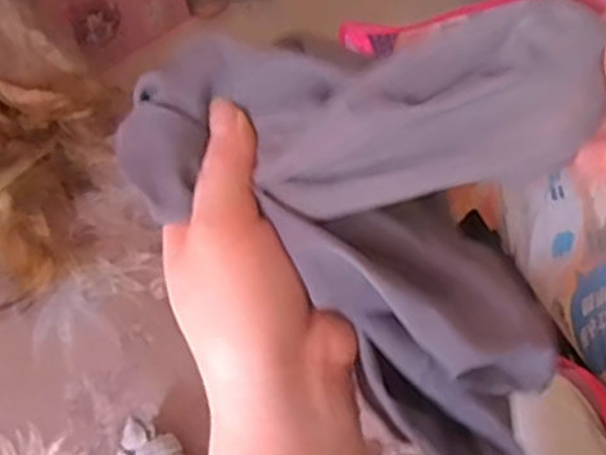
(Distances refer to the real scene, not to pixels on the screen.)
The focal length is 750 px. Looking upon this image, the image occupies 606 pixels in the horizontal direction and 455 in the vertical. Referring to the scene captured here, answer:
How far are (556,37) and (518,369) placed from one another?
13.6cm

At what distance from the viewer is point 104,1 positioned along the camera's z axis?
1334 millimetres

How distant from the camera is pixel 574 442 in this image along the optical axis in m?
0.519

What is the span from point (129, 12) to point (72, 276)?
0.773 meters

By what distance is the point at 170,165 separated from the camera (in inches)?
11.42

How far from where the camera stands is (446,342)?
261 millimetres

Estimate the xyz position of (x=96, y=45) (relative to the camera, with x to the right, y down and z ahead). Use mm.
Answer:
(-341, -307, 1379)

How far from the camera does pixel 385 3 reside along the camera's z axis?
169.0cm

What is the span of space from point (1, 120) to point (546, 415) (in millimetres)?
556

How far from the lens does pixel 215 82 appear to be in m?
0.298

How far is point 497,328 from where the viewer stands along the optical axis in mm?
270

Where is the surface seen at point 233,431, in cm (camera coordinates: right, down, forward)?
(-2.3, 7.1, 26.3)

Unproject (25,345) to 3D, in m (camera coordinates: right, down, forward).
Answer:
(-0.237, 0.104, 0.694)

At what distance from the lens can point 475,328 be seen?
26.7 centimetres

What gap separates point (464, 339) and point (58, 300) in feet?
1.734

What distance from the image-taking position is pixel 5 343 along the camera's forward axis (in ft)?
2.289
